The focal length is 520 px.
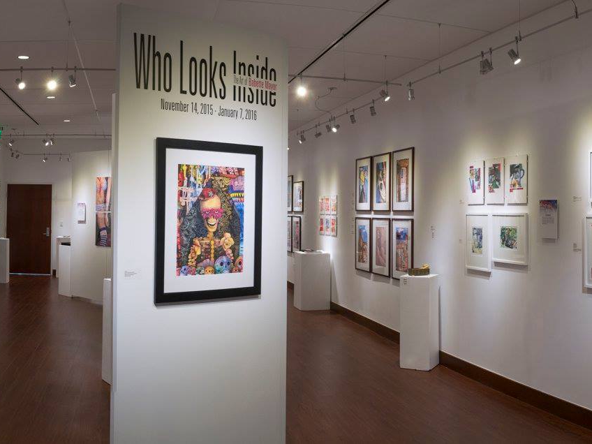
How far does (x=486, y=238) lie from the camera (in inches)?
220

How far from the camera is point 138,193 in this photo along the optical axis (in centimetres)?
296

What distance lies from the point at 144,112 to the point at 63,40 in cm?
312

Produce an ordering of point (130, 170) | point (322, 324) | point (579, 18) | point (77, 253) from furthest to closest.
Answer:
point (77, 253) → point (322, 324) → point (579, 18) → point (130, 170)

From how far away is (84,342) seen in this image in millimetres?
6392

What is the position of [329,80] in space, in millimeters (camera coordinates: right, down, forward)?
(424, -1934, 7278)

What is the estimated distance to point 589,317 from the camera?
4.54 m

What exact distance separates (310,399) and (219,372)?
1764 mm

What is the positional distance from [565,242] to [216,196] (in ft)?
10.5

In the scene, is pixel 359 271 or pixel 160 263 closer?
pixel 160 263

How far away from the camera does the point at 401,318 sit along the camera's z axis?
6018 millimetres

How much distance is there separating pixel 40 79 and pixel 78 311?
3786 millimetres

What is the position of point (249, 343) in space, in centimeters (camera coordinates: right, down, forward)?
(-32, 79, 338)

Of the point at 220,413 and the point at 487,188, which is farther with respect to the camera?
the point at 487,188

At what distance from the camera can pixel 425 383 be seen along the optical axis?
5467 mm

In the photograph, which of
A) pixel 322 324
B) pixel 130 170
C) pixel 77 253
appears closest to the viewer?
pixel 130 170

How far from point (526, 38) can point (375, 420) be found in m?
3.71

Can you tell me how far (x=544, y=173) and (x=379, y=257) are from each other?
9.67ft

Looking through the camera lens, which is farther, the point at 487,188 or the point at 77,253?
the point at 77,253

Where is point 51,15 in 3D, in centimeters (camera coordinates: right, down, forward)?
(-224, -189, 457)

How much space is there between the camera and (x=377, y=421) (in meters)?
4.36

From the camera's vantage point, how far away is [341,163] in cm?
885

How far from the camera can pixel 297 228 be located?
36.9 feet
